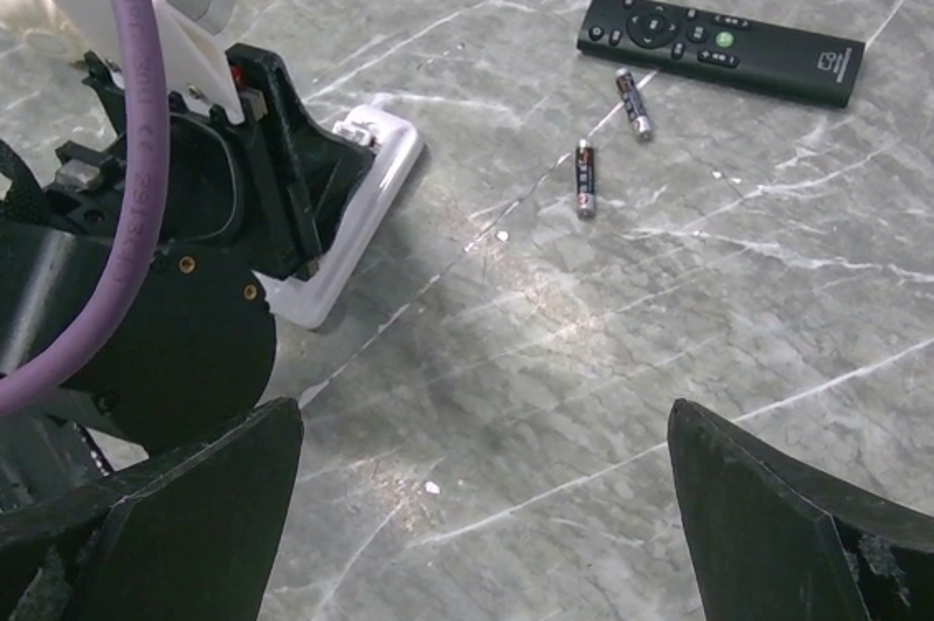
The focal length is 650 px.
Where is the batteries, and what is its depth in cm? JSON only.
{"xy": [584, 175], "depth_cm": 35.7}
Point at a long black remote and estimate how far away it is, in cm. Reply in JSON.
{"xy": [721, 47], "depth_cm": 35.4}
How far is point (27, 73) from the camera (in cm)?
45.2
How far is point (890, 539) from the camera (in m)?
0.070
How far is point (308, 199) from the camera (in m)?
0.283
